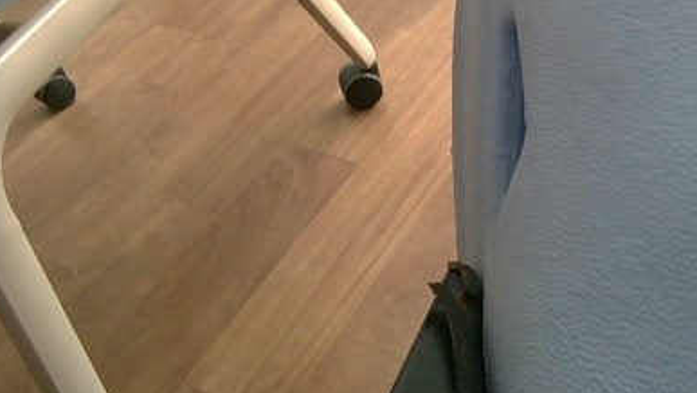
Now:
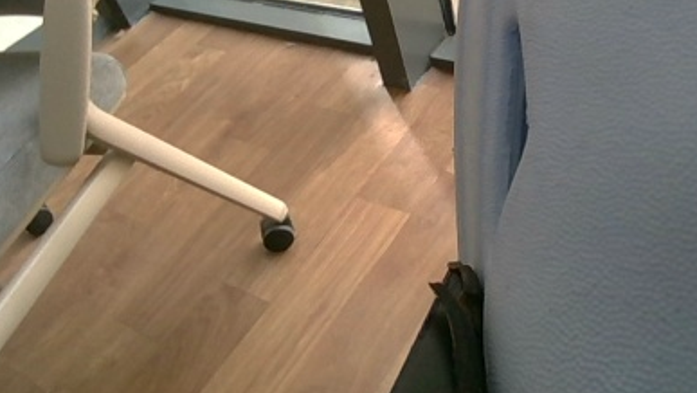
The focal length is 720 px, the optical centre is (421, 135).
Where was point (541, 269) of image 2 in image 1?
on the gripper
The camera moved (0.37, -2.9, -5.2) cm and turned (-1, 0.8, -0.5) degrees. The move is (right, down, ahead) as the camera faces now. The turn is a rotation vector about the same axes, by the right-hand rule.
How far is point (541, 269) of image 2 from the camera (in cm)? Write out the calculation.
Same point in image 1: it moves with the camera, so can't triangulate
Depth ≈ 7.3 cm
